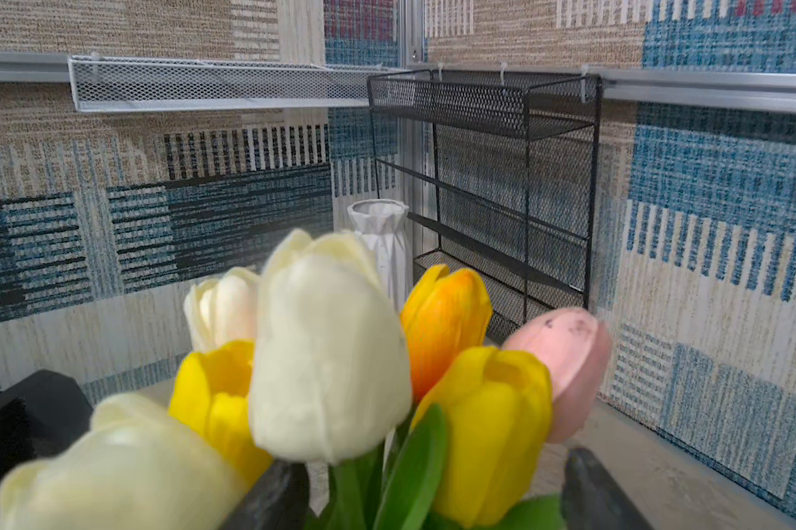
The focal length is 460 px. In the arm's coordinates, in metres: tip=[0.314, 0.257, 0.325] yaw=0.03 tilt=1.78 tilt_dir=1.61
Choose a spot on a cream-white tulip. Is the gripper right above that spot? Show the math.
Cream-white tulip: pixel (330, 381)
Going straight down, the gripper lands at: (429, 481)
Gap right in the image: about -0.019 m
Gap up in the image: about -0.003 m
Image right, in the arm's axes = (cos(yaw), sin(yaw)) = (cos(0.03), sin(0.03)) = (1.000, 0.030)
Image up, in the arm's axes = (-sin(yaw), cos(yaw)) = (-0.030, 1.000)
Move = gap right * image right + gap up * image up = -0.019 * (1.000, 0.030) + (-0.003) * (-0.030, 1.000) = (-0.019, -0.004) m
New position = tip + move = (0.314, 0.257) + (-0.019, -0.004) = (0.295, 0.253) m
Length of the move = sqrt((-0.019)^2 + (-0.004)^2) = 0.019 m
Lined up (within 0.02 m)? 0.019 < 0.02, so yes
